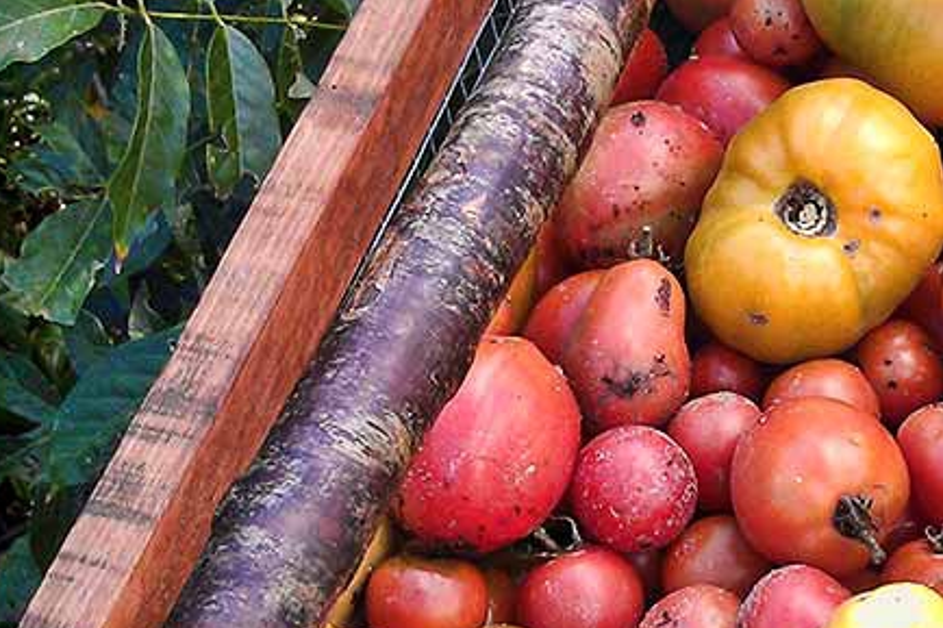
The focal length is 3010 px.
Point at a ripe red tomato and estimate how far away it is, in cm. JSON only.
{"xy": [494, 453], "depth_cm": 83.9}
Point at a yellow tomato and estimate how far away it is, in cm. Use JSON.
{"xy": [818, 222], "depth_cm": 89.0}
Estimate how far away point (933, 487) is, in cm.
85.3
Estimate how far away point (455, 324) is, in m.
0.69
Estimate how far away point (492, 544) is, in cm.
85.3
